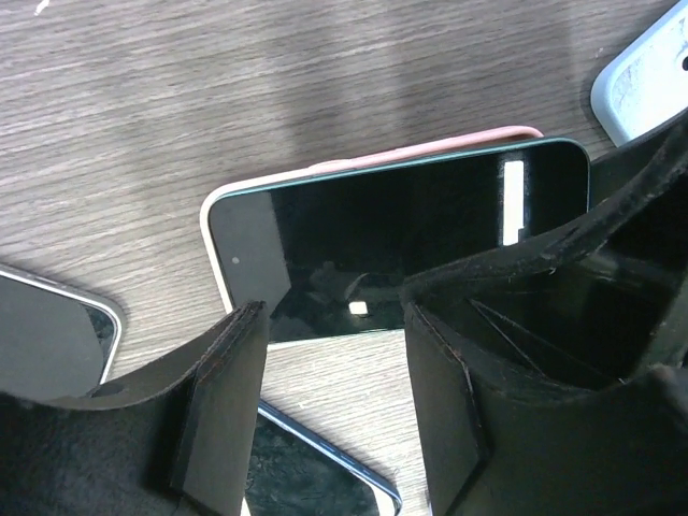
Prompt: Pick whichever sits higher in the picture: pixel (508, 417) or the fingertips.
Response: the fingertips

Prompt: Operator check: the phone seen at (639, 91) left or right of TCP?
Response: right

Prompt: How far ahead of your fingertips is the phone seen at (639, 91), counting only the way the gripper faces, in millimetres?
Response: 94

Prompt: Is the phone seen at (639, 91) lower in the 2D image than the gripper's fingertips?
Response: no

